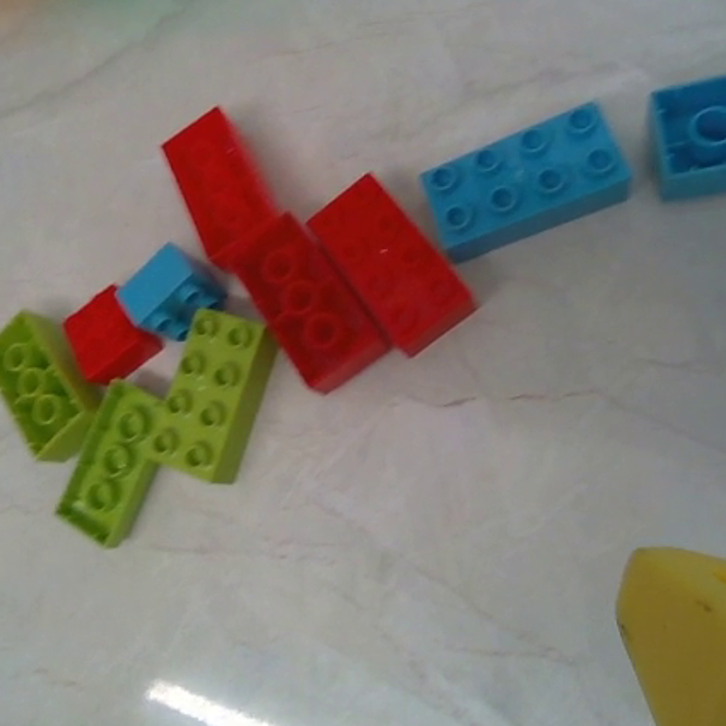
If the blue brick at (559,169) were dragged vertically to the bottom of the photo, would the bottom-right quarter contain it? Yes.
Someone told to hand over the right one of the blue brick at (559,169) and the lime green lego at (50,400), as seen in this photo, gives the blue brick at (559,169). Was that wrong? No.
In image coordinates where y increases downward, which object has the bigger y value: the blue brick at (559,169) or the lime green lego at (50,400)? The lime green lego.
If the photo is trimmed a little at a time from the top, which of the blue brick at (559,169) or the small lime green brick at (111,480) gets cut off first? The blue brick.
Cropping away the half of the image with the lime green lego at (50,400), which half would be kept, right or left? Right.
